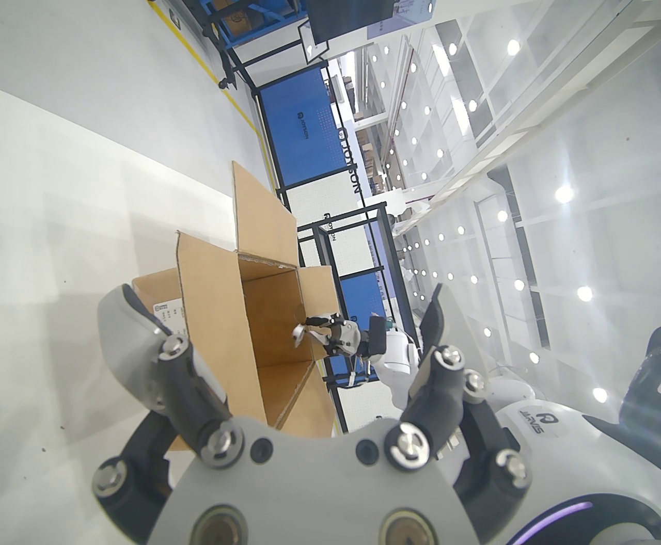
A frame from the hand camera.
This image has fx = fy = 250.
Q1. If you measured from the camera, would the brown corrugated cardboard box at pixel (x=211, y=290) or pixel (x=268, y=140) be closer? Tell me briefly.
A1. The nearer one is the brown corrugated cardboard box at pixel (x=211, y=290).

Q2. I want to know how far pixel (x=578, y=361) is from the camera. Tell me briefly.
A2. Somewhere near 3.60 m.

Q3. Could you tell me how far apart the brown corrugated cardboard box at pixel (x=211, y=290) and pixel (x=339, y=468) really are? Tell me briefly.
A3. 0.20 m

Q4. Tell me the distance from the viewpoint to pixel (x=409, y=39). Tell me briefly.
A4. The camera is 3.87 m from pixel (x=409, y=39).

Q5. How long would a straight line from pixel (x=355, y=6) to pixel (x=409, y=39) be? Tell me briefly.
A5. Looks like 2.53 m.

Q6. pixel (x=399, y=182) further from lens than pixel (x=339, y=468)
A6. yes

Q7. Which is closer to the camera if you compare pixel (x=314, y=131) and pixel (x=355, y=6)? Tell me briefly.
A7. Pixel (x=355, y=6), by the look of it.

